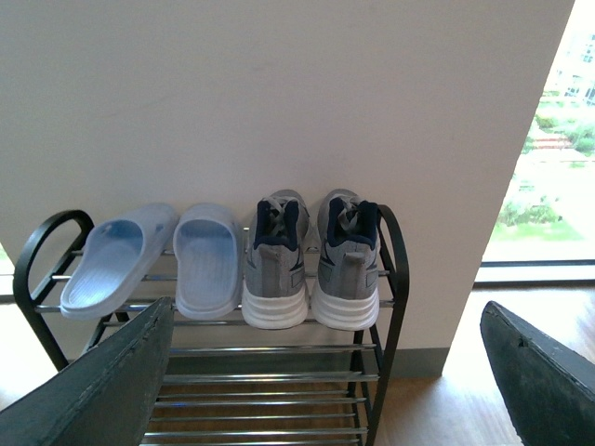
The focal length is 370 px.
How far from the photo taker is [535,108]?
558 mm

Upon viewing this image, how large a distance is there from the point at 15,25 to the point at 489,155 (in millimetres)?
695

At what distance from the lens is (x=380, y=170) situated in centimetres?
59.8

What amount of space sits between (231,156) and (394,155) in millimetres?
257

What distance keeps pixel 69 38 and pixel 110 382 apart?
56.0cm

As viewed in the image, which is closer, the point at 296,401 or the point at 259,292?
the point at 259,292

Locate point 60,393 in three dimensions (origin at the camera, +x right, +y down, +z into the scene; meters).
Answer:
(-0.042, 0.029, 0.065)

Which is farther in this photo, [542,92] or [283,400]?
[283,400]

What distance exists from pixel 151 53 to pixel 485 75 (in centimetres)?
47.0

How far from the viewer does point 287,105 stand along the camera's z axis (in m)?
0.540

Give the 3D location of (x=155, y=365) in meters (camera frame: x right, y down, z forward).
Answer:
(-0.034, 0.033, 0.088)

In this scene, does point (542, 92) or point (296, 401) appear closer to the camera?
point (542, 92)

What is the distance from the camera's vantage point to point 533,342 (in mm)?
81

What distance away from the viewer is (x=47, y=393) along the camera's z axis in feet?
0.214

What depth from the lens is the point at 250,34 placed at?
48.7 cm

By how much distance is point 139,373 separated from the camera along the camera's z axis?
81 mm

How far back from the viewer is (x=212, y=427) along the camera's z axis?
0.826 metres

